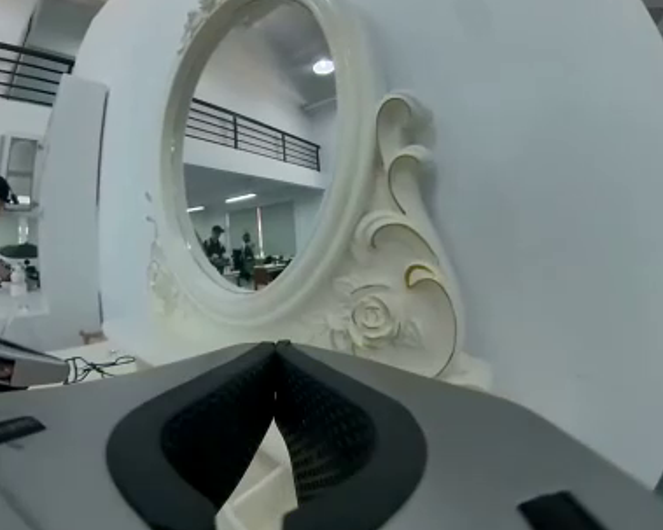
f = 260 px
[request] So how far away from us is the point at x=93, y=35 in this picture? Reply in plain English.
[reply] 48.2 inches or so.
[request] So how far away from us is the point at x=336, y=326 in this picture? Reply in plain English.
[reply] 12.6 inches or so.
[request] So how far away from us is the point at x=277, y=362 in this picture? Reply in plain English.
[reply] 4.3 inches or so.
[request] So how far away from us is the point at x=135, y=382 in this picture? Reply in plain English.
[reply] 2.8 inches or so.
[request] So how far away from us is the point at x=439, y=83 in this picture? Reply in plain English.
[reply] 10.6 inches or so.
